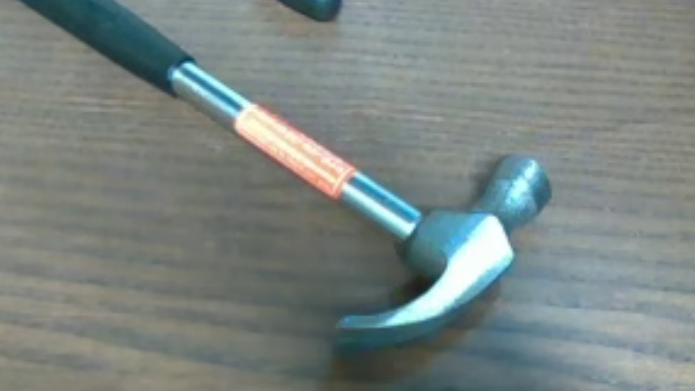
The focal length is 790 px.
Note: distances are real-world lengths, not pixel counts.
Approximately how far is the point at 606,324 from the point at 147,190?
121mm

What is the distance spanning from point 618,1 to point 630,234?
0.082 meters

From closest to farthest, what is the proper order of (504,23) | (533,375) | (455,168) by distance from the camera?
1. (533,375)
2. (455,168)
3. (504,23)

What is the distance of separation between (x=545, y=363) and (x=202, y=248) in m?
0.088

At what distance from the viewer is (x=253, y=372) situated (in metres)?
0.181

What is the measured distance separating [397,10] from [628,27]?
6.8 cm

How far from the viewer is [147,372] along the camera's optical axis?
0.181 m

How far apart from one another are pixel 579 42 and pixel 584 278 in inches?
3.06

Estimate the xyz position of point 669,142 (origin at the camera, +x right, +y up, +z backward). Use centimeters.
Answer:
(8.7, 1.4, -22.0)

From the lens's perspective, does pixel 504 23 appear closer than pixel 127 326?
No

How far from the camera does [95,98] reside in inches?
8.84

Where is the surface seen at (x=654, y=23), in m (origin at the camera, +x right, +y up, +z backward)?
(0.091, 0.050, -0.244)

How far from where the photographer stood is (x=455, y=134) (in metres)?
0.220

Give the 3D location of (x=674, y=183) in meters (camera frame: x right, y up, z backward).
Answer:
(0.086, 0.003, -0.212)

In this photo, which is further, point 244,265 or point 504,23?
point 504,23

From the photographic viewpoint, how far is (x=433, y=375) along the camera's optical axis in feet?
0.596

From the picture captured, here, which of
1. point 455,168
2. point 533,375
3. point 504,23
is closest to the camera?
point 533,375

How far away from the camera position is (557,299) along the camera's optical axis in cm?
19.3

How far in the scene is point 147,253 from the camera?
0.649 feet

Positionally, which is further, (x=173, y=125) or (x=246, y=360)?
(x=173, y=125)

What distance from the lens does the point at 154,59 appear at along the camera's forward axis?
22.3 cm

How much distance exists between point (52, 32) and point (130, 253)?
8.1 centimetres

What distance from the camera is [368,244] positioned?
20.0 centimetres
